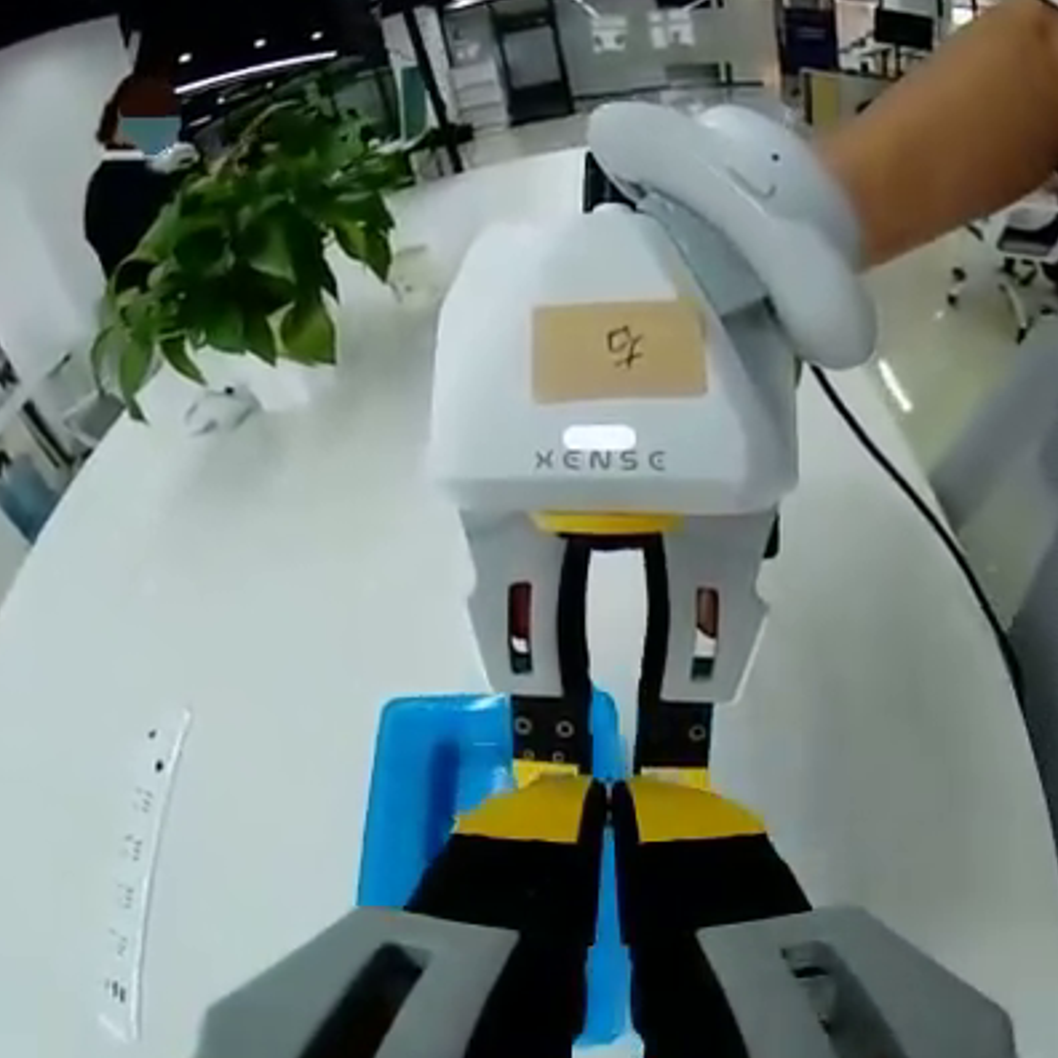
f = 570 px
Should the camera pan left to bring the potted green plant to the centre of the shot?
yes

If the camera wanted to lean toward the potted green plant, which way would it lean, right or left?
left

